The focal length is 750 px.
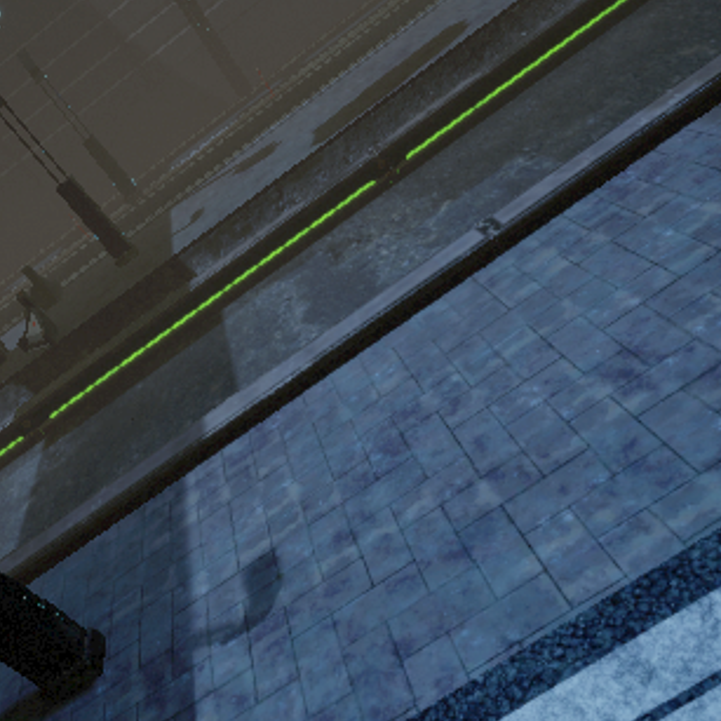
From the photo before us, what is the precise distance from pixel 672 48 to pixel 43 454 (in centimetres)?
1476

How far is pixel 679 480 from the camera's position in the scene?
208 inches

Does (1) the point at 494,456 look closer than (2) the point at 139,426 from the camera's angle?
Yes

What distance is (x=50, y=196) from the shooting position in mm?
31296

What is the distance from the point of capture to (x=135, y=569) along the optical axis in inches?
329

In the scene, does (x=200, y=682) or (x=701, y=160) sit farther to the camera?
(x=701, y=160)

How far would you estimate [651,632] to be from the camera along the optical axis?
450 cm

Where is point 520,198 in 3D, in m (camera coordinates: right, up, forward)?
(2.24, 2.22, 11.04)

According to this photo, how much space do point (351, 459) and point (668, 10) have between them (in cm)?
1246

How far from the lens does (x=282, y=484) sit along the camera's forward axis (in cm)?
802

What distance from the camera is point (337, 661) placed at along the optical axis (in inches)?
223

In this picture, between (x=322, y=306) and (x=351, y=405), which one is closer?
(x=351, y=405)

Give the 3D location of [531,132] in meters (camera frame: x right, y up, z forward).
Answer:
(3.17, 4.14, 14.67)

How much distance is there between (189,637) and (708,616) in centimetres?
460

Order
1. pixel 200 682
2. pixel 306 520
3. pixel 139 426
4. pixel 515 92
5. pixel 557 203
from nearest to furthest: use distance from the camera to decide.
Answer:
pixel 200 682
pixel 306 520
pixel 557 203
pixel 139 426
pixel 515 92

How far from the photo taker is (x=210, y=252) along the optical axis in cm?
1832

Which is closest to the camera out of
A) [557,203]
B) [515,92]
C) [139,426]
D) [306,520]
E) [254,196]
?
[306,520]

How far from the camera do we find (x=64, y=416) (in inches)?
675

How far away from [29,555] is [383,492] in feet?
22.6

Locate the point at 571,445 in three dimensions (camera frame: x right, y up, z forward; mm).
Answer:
(1715, -719, 6129)

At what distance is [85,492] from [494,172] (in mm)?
9513

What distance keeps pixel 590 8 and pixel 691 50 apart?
3.90 metres

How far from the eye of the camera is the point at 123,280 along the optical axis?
1938cm
